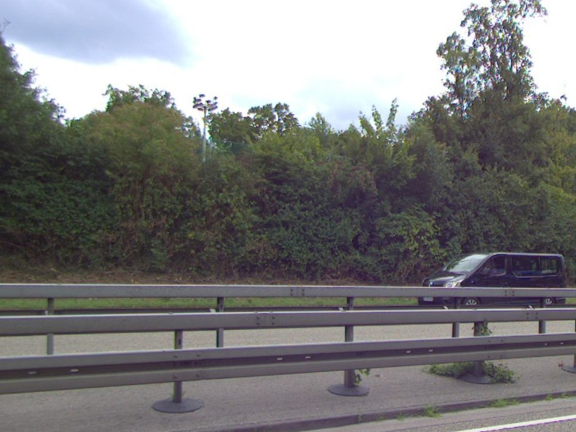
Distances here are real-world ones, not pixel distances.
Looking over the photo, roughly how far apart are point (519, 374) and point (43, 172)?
62.1ft

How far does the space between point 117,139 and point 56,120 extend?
2438 millimetres

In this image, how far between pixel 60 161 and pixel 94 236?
2.72 metres

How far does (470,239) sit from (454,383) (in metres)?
26.3

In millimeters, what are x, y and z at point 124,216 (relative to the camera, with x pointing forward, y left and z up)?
(23653, 5873, -88)

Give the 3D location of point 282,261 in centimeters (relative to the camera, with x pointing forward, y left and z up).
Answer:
(2551, 19, -183)

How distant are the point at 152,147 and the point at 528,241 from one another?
19.4 m

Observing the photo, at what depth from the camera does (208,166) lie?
2476 cm

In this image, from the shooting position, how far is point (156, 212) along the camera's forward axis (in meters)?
24.0

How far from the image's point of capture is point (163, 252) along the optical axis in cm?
2346

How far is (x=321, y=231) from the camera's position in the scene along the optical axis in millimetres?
25693

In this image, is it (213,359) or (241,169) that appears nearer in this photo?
(213,359)

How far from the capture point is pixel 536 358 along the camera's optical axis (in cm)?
901

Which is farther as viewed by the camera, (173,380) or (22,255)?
(22,255)

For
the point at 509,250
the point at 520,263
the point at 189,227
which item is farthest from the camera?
the point at 509,250

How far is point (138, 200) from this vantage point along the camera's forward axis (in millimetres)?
23911

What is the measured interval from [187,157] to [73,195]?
4175mm

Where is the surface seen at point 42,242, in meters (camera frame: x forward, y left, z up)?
(23.01, 8.47, -0.98)

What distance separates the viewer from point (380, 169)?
96.3 ft

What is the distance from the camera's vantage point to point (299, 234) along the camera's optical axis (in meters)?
25.5

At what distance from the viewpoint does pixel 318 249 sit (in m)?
25.7

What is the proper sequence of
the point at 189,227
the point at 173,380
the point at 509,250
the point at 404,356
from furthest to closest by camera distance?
the point at 509,250
the point at 189,227
the point at 404,356
the point at 173,380
